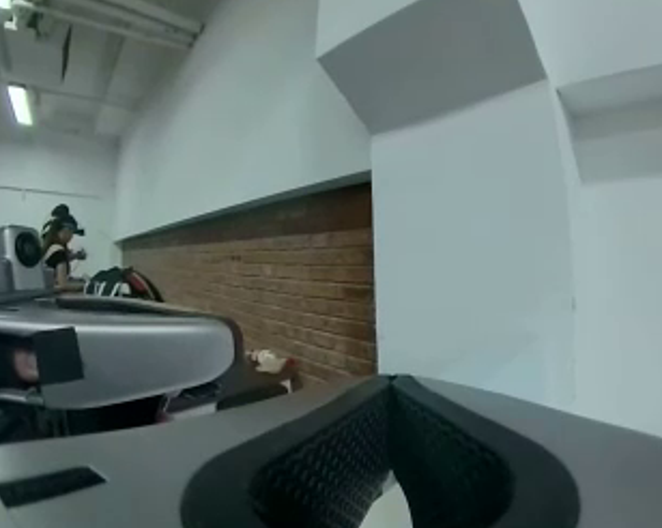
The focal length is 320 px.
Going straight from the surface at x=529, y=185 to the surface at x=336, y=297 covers seventy-eight centimetres.
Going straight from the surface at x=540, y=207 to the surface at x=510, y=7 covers thirty-two centimetres.
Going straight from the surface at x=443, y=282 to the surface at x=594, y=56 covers forty-nine centimetres.
